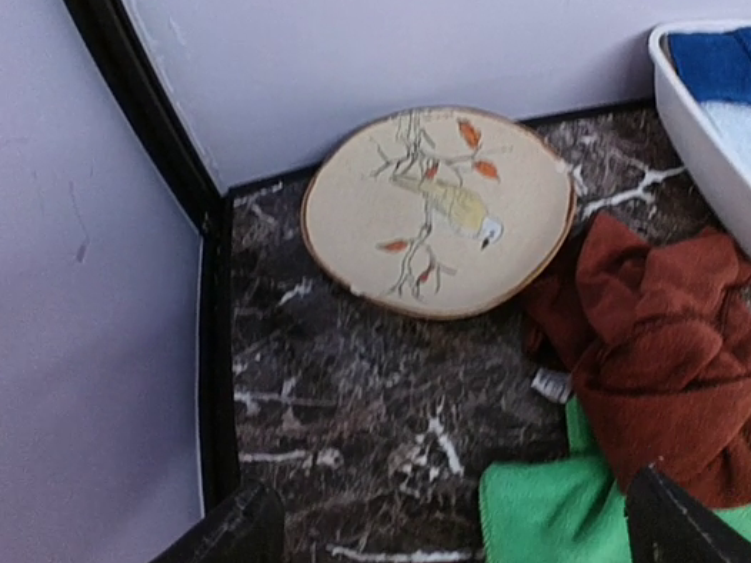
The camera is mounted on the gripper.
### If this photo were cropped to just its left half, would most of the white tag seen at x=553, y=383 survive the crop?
no

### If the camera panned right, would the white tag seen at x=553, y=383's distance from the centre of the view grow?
no

